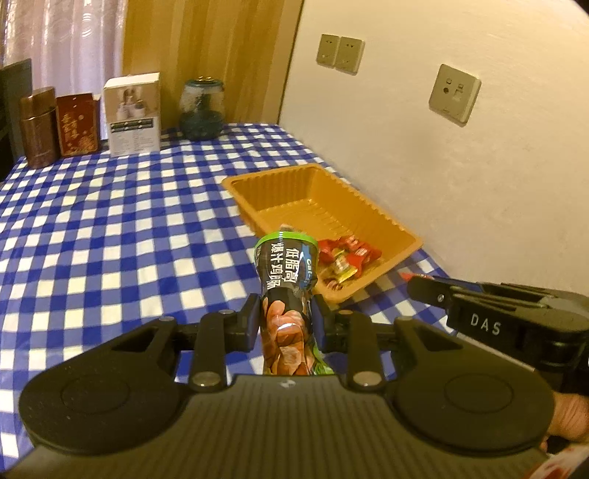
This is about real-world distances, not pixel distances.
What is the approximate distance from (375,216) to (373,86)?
0.966 ft

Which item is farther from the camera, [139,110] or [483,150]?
[139,110]

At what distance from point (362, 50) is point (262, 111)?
407 mm

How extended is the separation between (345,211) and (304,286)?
34.7 centimetres

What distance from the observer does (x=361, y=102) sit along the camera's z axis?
548mm

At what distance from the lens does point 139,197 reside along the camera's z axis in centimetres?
45.3

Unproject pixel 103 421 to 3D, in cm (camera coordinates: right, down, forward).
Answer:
(-3.9, 4.0, 3.8)

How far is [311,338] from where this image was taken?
0.128m

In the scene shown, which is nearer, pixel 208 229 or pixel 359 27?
pixel 208 229

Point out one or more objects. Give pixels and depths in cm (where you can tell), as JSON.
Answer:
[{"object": "brown tin", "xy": [37, 129]}, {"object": "white box", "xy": [134, 114], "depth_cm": 51.5}, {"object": "wall", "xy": [442, 147], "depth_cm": 40.6}, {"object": "orange tray", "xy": [401, 228], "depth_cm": 40.4}, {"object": "glass jar", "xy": [201, 109]}, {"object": "red box", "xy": [79, 125], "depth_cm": 48.3}]

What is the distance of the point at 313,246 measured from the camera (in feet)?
0.581

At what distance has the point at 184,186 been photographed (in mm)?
502

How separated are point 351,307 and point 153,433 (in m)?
0.335

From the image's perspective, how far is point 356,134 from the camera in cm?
58.7

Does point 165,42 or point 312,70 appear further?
point 312,70

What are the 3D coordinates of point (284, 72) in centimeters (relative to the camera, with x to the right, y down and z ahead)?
(-0.7, -50.0, 75.7)

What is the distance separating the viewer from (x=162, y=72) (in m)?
0.589

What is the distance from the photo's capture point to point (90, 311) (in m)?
0.265
